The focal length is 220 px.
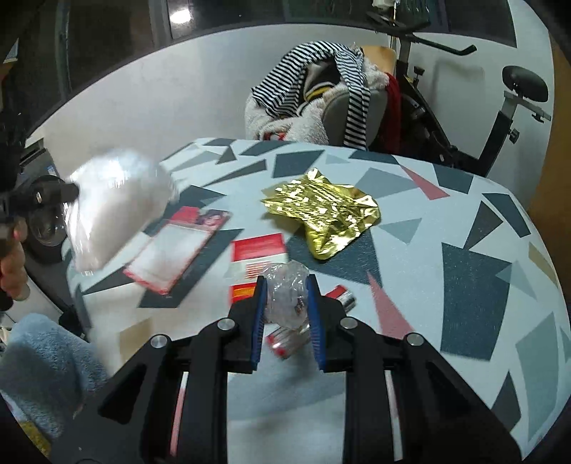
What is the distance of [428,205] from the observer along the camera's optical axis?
0.915ft

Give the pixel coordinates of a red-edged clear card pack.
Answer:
[178, 246]

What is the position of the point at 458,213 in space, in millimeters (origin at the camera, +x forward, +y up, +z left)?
(254, 23, -259)

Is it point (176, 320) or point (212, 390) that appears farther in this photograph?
point (176, 320)

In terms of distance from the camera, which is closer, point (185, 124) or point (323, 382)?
point (323, 382)

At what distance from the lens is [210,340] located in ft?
0.222

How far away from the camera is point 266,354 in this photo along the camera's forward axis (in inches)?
6.21

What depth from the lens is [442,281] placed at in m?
0.180

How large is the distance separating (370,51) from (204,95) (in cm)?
82.5

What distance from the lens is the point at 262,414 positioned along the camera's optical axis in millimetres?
118

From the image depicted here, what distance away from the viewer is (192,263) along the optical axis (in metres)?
0.248

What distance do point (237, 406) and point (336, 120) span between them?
2.259 feet

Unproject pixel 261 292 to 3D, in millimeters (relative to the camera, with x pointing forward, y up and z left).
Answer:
(104, -31, 12)

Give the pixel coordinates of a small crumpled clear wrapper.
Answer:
(287, 296)

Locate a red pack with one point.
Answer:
(344, 295)

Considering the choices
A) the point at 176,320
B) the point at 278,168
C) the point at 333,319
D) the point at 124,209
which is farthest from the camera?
the point at 278,168

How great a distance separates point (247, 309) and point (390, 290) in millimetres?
154

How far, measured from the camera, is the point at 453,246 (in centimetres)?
21.1

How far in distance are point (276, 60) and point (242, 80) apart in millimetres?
211

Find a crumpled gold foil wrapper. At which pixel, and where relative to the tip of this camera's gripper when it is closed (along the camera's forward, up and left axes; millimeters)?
(325,214), offset (128, 54, -45)

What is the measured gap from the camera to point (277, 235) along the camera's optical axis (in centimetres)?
23.4
